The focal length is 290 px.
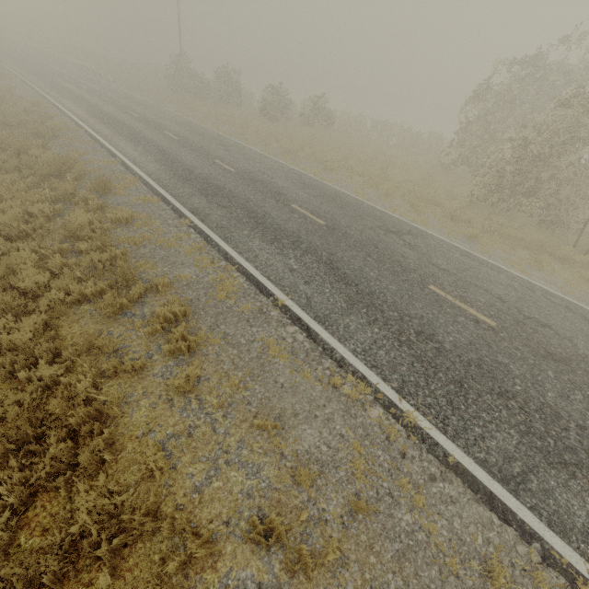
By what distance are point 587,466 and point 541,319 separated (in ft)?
12.7

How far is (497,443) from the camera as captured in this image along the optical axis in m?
4.73

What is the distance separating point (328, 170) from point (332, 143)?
22.0 feet

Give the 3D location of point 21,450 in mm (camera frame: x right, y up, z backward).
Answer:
(-3632, -2076, -3920)

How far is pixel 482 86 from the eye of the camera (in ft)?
54.6

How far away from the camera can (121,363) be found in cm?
527

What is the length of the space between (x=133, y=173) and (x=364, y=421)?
41.9 feet

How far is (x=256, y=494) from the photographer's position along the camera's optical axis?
392 centimetres

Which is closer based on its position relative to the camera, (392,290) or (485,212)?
(392,290)

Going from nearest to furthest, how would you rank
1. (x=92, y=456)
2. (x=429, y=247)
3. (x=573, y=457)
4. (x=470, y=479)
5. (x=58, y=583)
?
(x=58, y=583)
(x=92, y=456)
(x=470, y=479)
(x=573, y=457)
(x=429, y=247)

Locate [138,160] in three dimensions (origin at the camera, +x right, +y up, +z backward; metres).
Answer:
(-6.95, 5.96, -13.12)

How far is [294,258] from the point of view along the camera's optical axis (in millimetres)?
8281

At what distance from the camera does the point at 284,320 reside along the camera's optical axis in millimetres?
6566

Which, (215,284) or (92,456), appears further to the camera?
(215,284)

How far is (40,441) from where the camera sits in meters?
4.26

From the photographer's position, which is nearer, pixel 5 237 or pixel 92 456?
pixel 92 456

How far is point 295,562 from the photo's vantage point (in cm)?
344

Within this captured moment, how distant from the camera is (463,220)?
1274 centimetres

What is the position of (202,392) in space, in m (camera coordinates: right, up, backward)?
(-1.56, -1.66, -4.98)

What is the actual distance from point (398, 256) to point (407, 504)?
6663mm

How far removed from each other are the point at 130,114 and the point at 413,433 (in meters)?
24.5

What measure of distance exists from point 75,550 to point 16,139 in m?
16.0

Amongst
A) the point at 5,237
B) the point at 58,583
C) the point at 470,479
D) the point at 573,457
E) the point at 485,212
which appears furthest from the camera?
the point at 485,212
